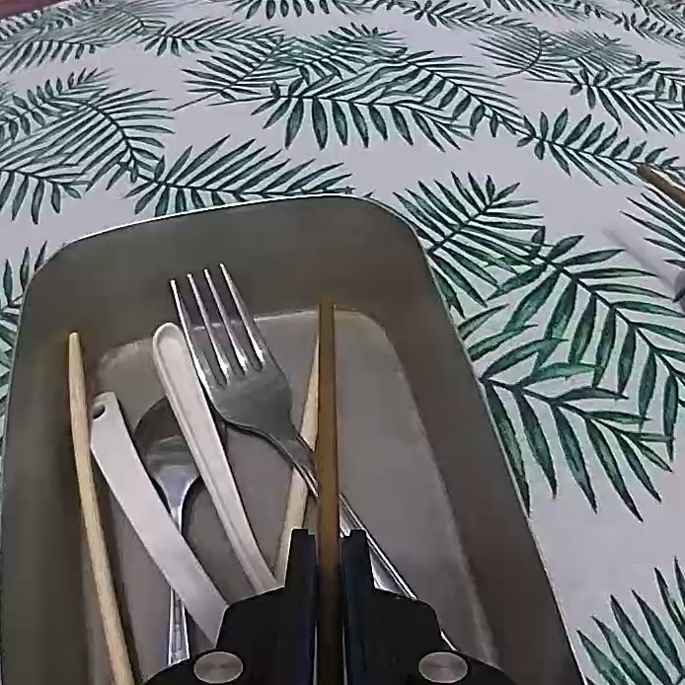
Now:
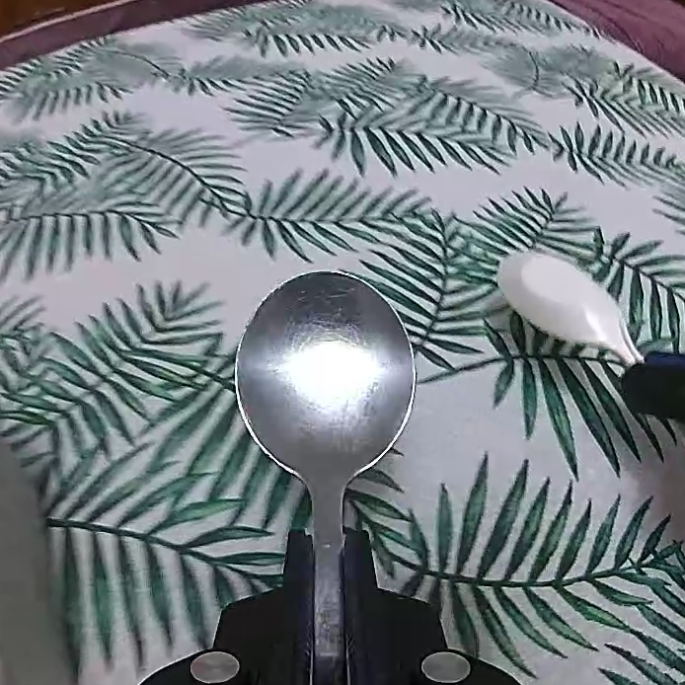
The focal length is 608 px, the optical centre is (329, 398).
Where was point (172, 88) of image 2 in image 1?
[411, 16]
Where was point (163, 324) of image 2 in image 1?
[485, 209]
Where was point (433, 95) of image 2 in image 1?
[652, 73]
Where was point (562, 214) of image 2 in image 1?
out of view
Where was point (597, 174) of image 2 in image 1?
out of view
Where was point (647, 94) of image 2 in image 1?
out of view
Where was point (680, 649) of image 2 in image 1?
out of view
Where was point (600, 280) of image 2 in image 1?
out of view
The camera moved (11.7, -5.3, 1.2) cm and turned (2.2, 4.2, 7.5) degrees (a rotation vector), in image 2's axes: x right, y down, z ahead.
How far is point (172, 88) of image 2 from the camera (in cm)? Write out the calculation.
Match in image 1: (411, 16)
Lens distortion: too large to triangulate
Depth ~ 41.5 cm
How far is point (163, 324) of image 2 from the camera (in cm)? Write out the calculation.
Match in image 1: (485, 209)
Lens distortion: too large to triangulate
Depth ~ 26.6 cm
